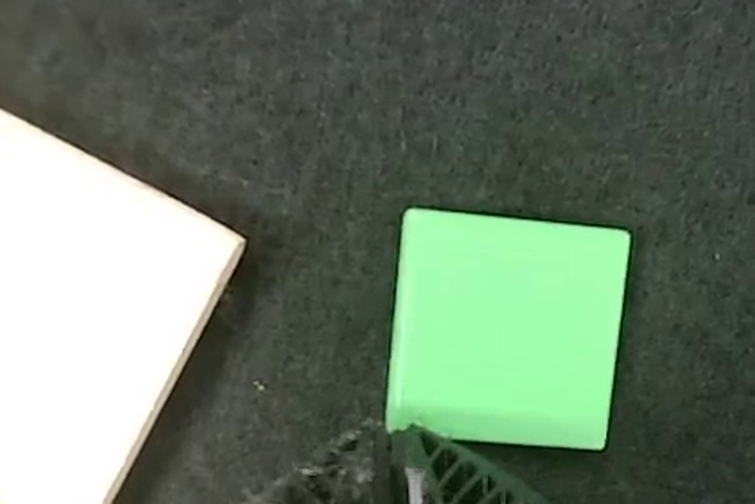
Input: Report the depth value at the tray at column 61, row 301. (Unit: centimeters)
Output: From the lens, the tray at column 61, row 301 is about 12.6cm away.
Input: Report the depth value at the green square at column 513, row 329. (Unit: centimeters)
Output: From the lens, the green square at column 513, row 329 is about 12.8cm away.
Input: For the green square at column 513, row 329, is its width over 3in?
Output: No.
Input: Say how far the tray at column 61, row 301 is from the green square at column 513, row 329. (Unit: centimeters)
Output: The distance from the tray at column 61, row 301 to the green square at column 513, row 329 is 7.1cm.
